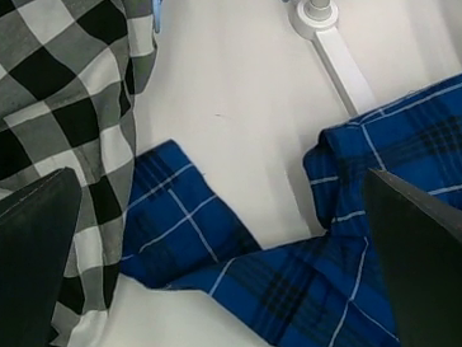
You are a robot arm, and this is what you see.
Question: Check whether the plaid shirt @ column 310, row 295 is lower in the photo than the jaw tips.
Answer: yes

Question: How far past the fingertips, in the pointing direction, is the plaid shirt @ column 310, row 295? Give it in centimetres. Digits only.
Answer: 9.3

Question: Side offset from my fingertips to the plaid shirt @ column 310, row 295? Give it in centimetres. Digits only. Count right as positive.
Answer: +7.8

